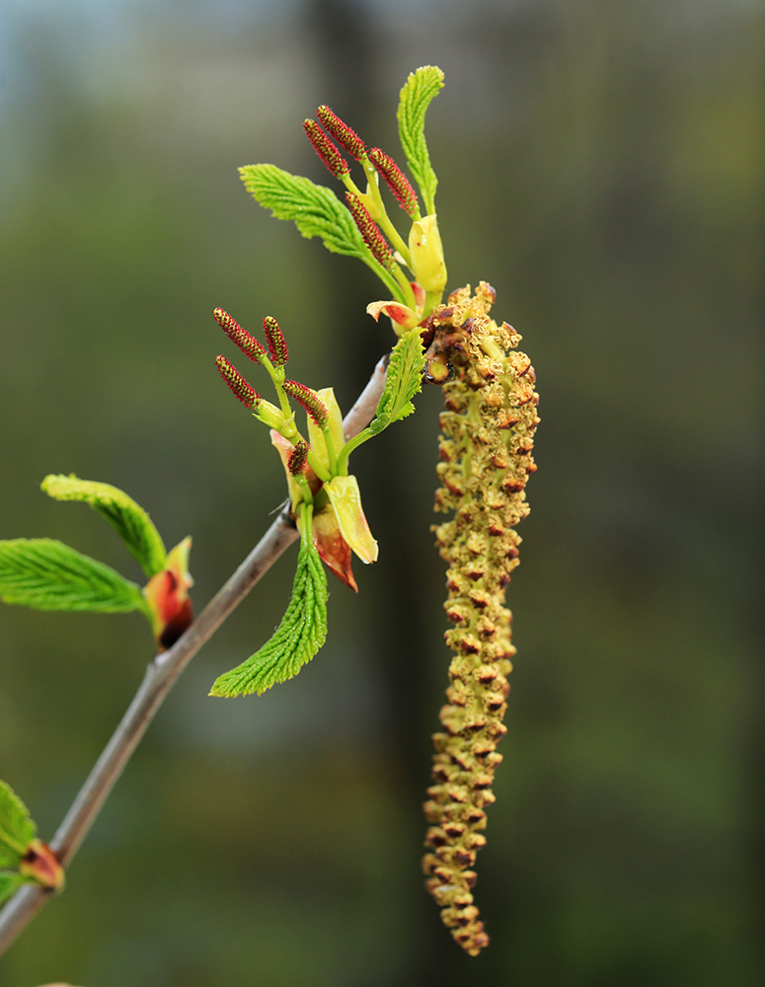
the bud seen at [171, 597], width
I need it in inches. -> 0.2 in
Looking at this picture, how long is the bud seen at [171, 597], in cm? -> 1.2 cm
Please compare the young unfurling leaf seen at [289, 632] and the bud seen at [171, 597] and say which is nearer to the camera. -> the young unfurling leaf
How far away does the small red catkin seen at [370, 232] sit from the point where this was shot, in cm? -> 9.6 cm
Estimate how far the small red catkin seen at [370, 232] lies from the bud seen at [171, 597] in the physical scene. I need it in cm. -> 4.5 cm
